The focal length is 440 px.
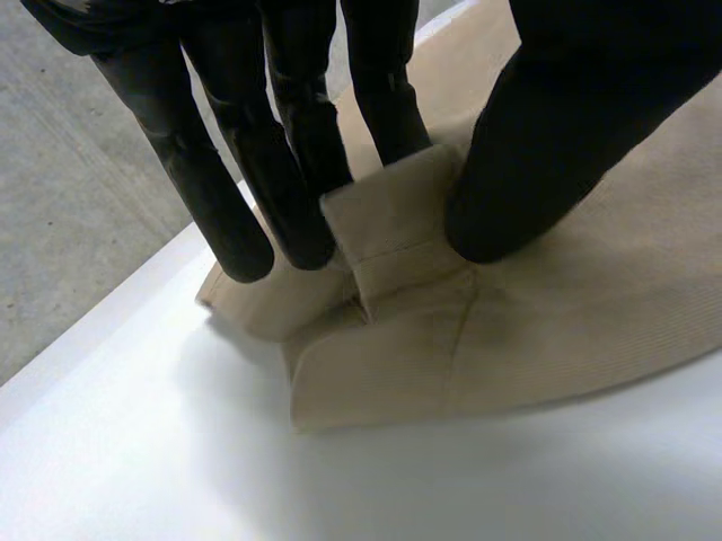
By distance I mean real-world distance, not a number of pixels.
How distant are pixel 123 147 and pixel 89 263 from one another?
0.434 ft

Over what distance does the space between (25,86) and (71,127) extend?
0.162ft

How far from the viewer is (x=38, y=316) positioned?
43.2 centimetres

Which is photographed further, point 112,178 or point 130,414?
point 112,178

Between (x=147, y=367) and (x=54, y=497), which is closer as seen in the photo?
(x=54, y=497)

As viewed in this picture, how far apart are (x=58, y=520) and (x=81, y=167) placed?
1.310 feet

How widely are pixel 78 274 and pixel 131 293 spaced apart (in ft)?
0.314

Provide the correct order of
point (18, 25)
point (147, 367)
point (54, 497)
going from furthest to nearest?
point (18, 25), point (147, 367), point (54, 497)

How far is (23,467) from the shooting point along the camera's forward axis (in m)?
0.223

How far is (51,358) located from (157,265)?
12.0 centimetres

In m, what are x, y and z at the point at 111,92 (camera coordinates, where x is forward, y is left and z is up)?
(0.475, 0.271, 0.197)

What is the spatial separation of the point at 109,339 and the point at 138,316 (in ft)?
0.081

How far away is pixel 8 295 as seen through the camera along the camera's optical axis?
1.368 feet

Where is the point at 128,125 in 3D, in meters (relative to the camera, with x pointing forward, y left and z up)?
(0.487, 0.259, 0.165)

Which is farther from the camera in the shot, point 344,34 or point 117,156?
point 344,34

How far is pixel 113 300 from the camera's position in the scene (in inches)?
16.93

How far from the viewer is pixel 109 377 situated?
0.254 m

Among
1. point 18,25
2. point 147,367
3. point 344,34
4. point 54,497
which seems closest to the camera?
point 54,497

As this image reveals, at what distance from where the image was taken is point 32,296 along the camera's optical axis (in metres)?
0.429

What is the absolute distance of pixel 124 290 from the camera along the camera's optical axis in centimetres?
43.8

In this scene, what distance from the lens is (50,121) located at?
1.440 feet

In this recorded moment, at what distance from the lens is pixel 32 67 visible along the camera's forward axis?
429 mm

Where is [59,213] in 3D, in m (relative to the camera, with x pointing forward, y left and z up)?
(0.444, 0.306, 0.062)
